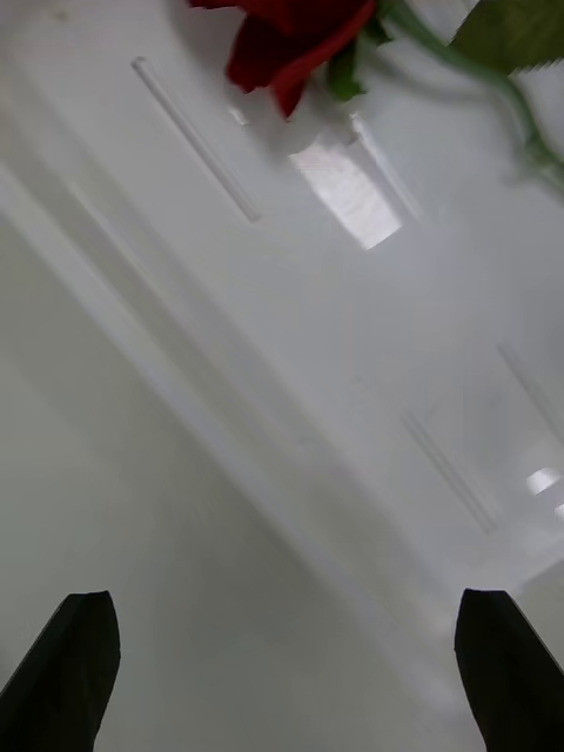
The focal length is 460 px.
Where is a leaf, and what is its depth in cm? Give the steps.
Location: (340, 74)
Opposite edges: (326, 74), (355, 69)
Span in pixels = sqrt((355 - 326)^2 + (74 - 69)^2) = 29 px
Real span ≈ 1.1 cm
Distance = focal length * real span / span in pixels = 460 * 1.1 / 29 = 17.4 cm
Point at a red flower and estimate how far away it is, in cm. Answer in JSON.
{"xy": [282, 48], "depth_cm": 16.9}
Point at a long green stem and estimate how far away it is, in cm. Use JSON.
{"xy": [535, 145], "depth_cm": 18.4}
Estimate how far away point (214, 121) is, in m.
0.186
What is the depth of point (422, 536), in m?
0.224
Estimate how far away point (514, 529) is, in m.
0.223
